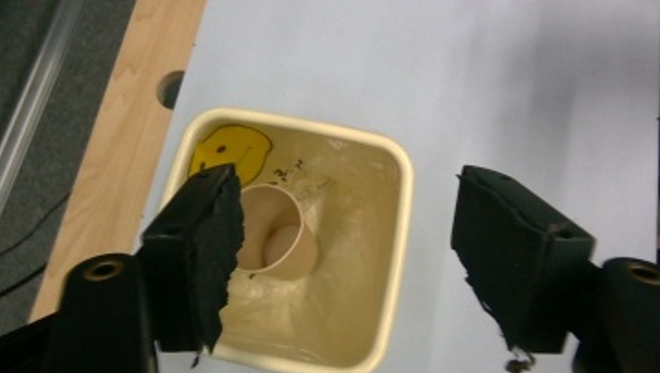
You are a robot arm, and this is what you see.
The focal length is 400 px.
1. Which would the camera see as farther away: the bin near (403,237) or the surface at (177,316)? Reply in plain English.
In terms of distance to the camera, between the bin near (403,237) and the surface at (177,316) the larger belongs to the bin near (403,237).
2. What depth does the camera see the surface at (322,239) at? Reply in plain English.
The camera depth at the surface at (322,239) is 39.2 cm.
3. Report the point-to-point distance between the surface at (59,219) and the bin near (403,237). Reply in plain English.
The real-world distance between the surface at (59,219) and the bin near (403,237) is approximately 114.4 cm.
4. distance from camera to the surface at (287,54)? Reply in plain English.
The depth of the surface at (287,54) is 44.4 cm.
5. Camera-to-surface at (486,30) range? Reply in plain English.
The range from the camera to the surface at (486,30) is 44.6 cm.
